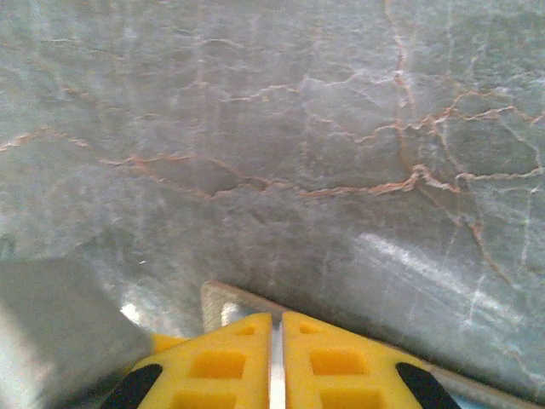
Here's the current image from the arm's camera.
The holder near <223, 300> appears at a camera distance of sixteen centimetres.
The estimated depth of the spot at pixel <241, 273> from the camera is fifteen centimetres.
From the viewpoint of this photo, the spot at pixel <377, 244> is twelve centimetres away.
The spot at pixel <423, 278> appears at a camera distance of eleven centimetres.
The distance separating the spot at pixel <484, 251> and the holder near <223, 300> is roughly eleven centimetres.
